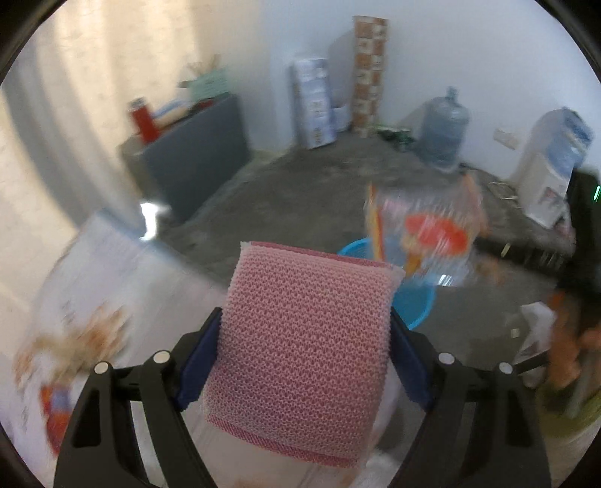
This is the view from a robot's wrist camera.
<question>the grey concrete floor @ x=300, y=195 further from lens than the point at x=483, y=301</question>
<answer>yes</answer>
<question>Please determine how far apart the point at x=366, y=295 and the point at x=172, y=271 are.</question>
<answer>about 230 millimeters</answer>
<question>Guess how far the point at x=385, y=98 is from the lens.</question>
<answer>about 1085 millimeters</answer>
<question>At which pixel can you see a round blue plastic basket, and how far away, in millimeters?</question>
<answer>x=417, y=304, 461 millimeters</answer>
